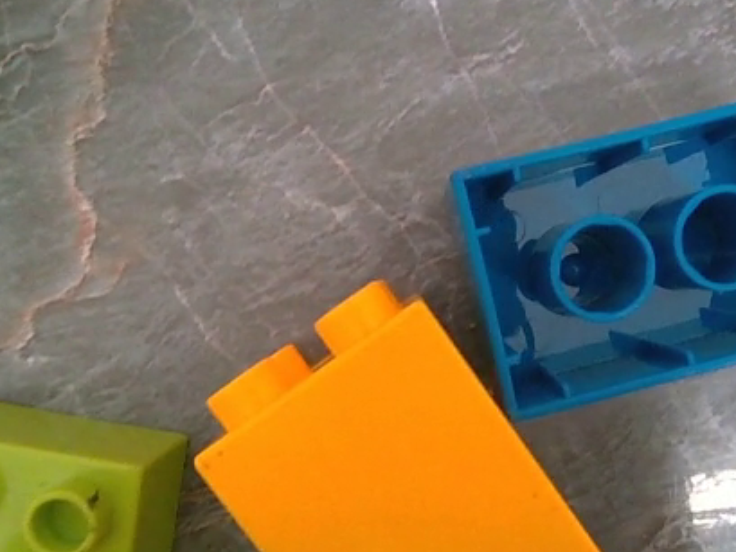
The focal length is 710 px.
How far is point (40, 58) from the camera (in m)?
0.10
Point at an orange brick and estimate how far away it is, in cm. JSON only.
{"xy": [373, 470], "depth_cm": 8.0}
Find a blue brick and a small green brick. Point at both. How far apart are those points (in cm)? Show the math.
Blue brick: at (573, 223), depth: about 9.8 cm
Small green brick: at (17, 497), depth: about 9.1 cm
Gap in the image plane: about 8.2 cm
Depth gap = 9.8 - 9.1 = 0.7 cm
Distance = sqrt(gap in the image plane^2 + depth gap^2) = sqrt(8.2^2 + 0.7^2) = 8.2 cm
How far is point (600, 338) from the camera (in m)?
0.11
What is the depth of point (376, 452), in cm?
7.9
